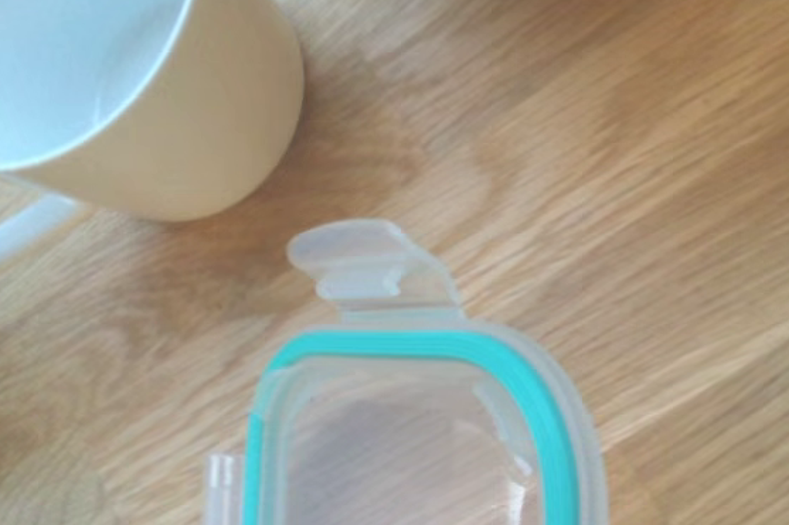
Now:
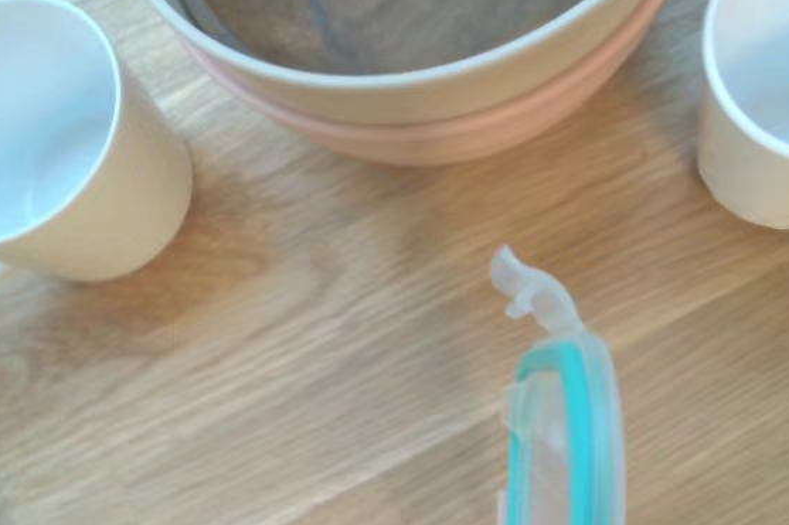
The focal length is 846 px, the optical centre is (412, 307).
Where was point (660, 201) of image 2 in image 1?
out of view
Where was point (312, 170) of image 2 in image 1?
[461, 31]
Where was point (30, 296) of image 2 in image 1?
[115, 251]
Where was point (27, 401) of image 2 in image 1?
[129, 385]
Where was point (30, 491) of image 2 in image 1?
[147, 501]
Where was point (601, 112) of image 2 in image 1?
out of view
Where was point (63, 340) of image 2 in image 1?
[162, 302]
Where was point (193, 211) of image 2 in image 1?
[306, 113]
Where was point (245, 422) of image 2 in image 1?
[414, 388]
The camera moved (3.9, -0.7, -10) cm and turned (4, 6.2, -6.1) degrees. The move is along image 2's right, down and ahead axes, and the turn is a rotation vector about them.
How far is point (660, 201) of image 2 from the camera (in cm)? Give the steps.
In image 1: out of view, so can't triangulate
Estimated depth ≈ 34.6 cm
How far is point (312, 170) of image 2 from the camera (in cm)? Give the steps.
In image 1: (461, 31)
Lens distortion: small
Corrected for the turn = (461, 31) rotated by (-4, -6.2, 6.1) degrees = (395, 97)
Parallax in x = 395 − 312 = 83 px
Pixels from centre = 395 − 412 = -17 px
Depth = (focal length × move right − pixels from centre × move ahead) / parallax = (846 × 3.9 − (-17) × (-10)) / 83 = (3299.4 − 170) / 83 = 3129.4 / 83 = 37.7 cm
